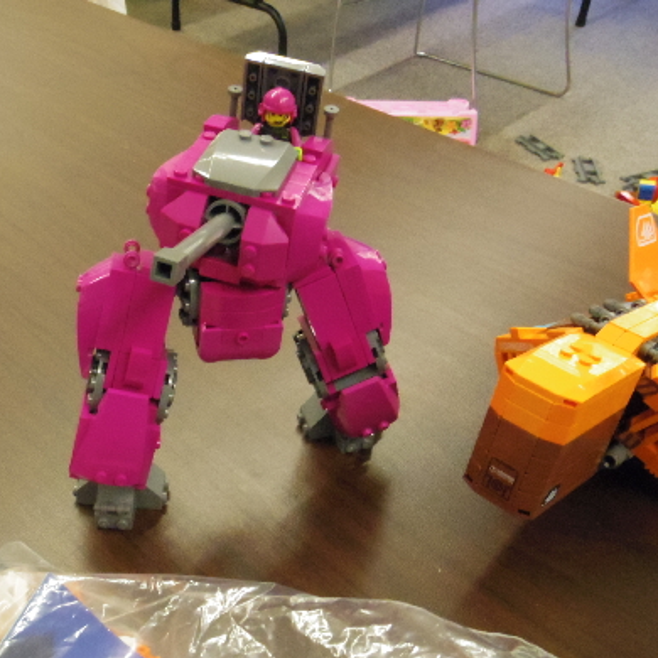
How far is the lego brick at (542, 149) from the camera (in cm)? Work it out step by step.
Endpoints: (518, 135), (558, 161)
Physical size ≈ 12.5 cm
Apparent size = √((558 - 518)² + (161 - 135)²) = 48 px
Focal length ≈ 880 px
Distance = focal length × physical size / apparent size = 880 × 12.5 / 48 = 229.2 cm
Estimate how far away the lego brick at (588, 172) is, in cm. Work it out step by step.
Endpoints: (572, 158), (604, 183)
Physical size ≈ 10.3 cm
Apparent size = √((604 - 572)² + (183 - 158)²) = 41 px
Distance = focal length × physical size / apparent size = 880 × 10.3 / 41 = 221.1 cm
